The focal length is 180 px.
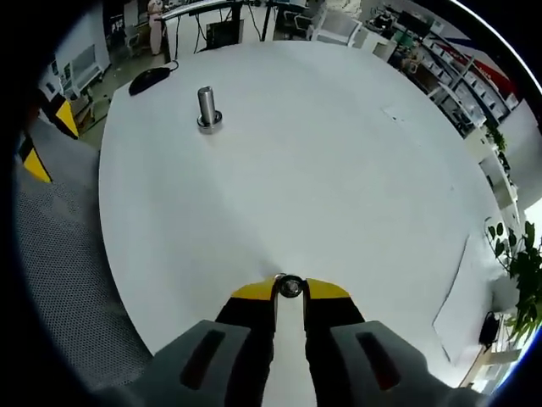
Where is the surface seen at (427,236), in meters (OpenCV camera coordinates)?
(0.238, 0.056, 0.220)

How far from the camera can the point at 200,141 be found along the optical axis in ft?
0.722

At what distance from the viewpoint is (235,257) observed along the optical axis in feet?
0.559

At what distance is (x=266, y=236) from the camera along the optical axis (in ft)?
0.604

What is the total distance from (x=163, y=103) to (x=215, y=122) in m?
0.160

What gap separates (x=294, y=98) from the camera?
0.290m

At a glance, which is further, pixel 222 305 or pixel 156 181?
pixel 156 181

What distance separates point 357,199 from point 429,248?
16.2cm

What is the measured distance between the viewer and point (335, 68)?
1.314 ft

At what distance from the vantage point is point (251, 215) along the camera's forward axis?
0.191 metres

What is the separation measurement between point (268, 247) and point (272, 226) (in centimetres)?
2.2

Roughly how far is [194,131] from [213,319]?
0.805ft

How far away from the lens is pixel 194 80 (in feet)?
0.935

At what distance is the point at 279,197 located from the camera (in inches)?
8.05

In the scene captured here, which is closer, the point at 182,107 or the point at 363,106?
the point at 182,107

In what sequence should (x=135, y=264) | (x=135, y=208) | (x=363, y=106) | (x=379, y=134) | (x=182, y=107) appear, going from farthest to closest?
(x=363, y=106), (x=379, y=134), (x=182, y=107), (x=135, y=208), (x=135, y=264)

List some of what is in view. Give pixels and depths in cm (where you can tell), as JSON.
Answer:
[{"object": "table", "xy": [339, 170], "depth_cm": 23.6}, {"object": "washer", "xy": [290, 287], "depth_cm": 12.5}, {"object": "stud", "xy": [207, 108], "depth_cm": 19.1}, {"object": "paper sheet", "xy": [457, 297]}]

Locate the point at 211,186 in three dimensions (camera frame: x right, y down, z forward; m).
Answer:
(-0.083, -0.018, 0.196)
